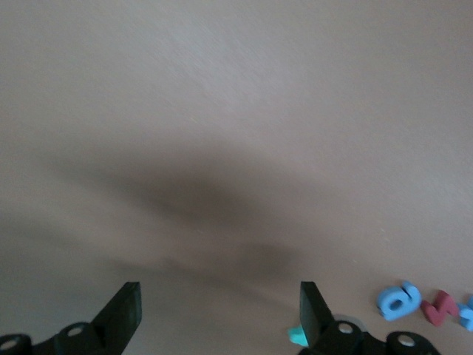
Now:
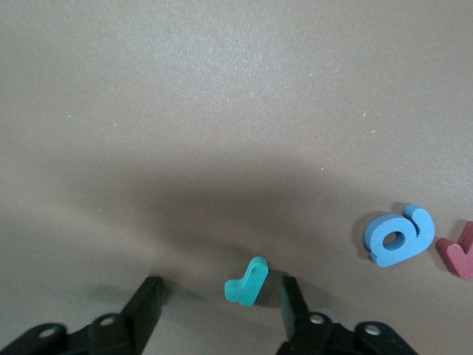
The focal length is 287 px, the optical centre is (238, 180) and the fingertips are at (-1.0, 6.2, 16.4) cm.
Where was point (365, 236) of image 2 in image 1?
[377, 300]
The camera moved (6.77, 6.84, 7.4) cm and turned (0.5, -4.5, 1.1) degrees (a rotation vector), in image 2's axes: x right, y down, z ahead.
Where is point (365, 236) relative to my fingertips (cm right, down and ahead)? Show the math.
Match in image 1: (377, 300)
Lens distortion: small
Corrected for the turn = (377, 300) rotated by (-0.5, 4.5, -1.1) degrees = (409, 305)
Parallax in y = 305 - 236 = 69 px
Pixels from centre = 305 - 180 = 125 px
Depth = (focal length * move down - pixels from centre * move ahead) / parallax = (287 * 6.84 - 125 * 7.4) / 69 = (1963.08 - 925) / 69 = 1038.08 / 69 = 15.0 cm
Right of the camera = (x - centre x) * depth / focal length = (365 - 238) * 15.0 / 287 = 6.6 cm
Down from the camera = (y - centre y) * depth / focal length = (236 - 180) * 15.0 / 287 = 2.9 cm
Offset = (right, down, depth) - fingertips = (6.6, 2.9, 15.0) - (-1.0, 6.2, 16.4) = (7.6, -3.3, -1.4) cm
Would closing now pinch that exact spot? no
